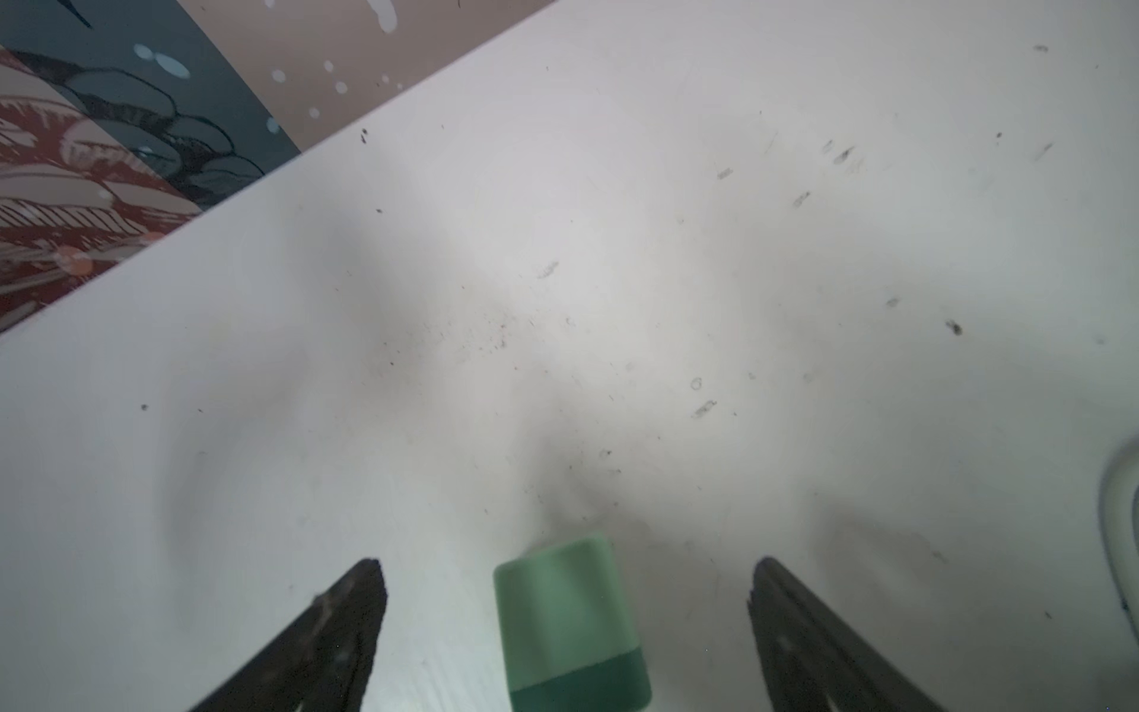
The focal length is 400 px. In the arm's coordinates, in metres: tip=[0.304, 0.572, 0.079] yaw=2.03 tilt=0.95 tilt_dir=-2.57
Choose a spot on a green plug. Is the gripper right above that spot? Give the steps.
Green plug: pixel (570, 621)
Spot straight below the gripper: (581, 574)
Offset right in the image: about -0.003 m
Offset up in the image: about -0.012 m
Image right, in the arm's axes = (cos(yaw), sin(yaw)) = (cos(2.03), sin(2.03)) = (-0.443, 0.896)
Image up, in the arm's axes = (-sin(yaw), cos(yaw)) = (-0.896, -0.443)
Move = offset right * image right + offset up * image up = -0.003 * (-0.443, 0.896) + (-0.012) * (-0.896, -0.443) = (0.012, 0.003) m
New position = tip + move = (0.304, 0.572) + (0.012, 0.003) = (0.316, 0.575) m
Distance to move = sqrt(0.012^2 + 0.003^2) = 0.012 m
Lined up (within 0.02 m)? 0.012 < 0.02, so yes
